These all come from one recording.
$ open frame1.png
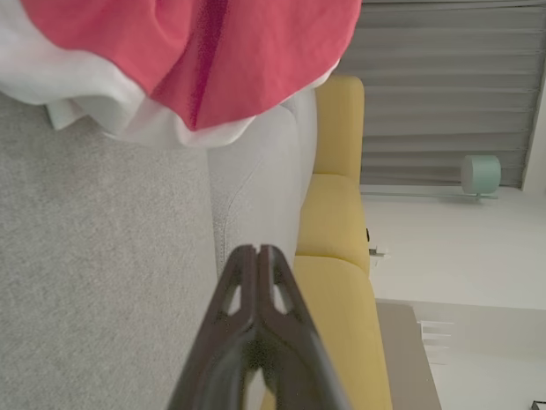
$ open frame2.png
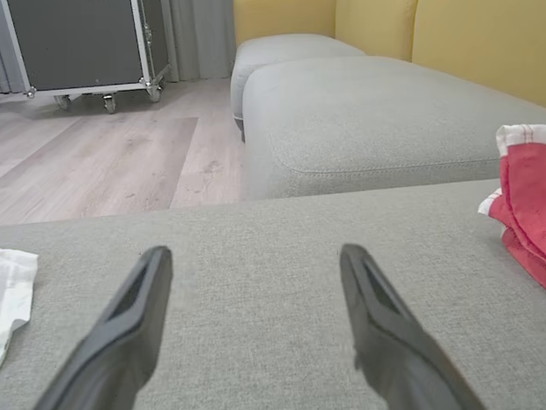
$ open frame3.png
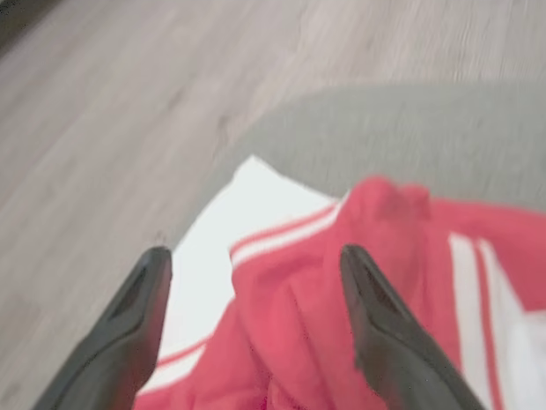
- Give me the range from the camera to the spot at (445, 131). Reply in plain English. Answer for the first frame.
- The depth is 3.62 m.
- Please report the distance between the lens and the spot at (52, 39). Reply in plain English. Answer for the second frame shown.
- The spot at (52, 39) sits about 2.32 m away.
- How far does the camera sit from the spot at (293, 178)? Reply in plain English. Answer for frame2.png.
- Roughly 0.63 m from the viewpoint.
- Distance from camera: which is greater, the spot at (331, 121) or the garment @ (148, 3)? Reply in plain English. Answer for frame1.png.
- The spot at (331, 121), it's more distant.
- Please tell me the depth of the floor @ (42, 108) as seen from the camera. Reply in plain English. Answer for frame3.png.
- Close to 1.15 m.
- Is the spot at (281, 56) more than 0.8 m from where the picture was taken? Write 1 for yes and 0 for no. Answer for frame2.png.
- 1
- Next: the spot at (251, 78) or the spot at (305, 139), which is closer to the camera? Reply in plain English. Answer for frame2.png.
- That would be the spot at (305, 139).
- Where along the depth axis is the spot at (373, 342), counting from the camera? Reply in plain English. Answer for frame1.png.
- Depth: 1.32 m.
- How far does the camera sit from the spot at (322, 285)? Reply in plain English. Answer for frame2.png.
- Roughly 0.28 m from the viewpoint.
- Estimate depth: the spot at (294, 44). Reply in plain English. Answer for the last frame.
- Depth: 1.01 m.
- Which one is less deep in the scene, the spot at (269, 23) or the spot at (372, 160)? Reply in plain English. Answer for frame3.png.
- The nearer one is the spot at (372, 160).
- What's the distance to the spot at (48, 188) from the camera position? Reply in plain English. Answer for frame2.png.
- Depth: 1.51 m.
